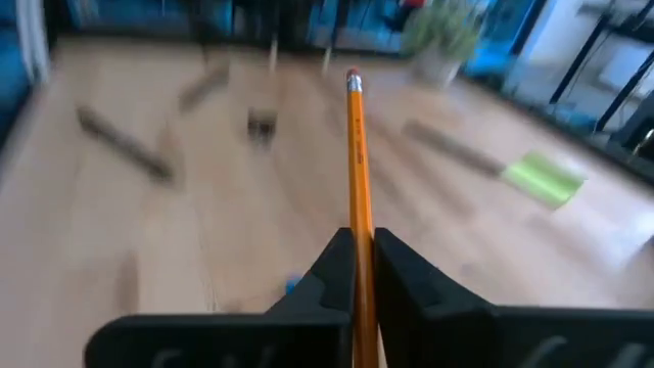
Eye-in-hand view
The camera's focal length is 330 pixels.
camera-to-point at <224, 136> distance: 14.1in.
direct distance the pencil at <355, 153>–the point at <128, 240>: 7.5in.
direct distance the point at <188, 169>–the point at <171, 118>: 3.9in.
